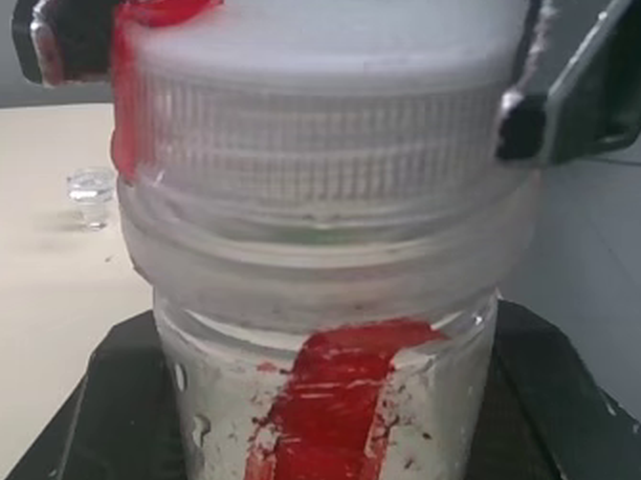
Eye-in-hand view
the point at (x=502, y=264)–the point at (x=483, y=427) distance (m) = 0.02
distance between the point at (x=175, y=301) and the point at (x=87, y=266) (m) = 0.34
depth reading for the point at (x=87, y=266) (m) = 0.39
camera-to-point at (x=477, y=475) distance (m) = 0.07
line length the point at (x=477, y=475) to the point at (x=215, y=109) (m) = 0.04
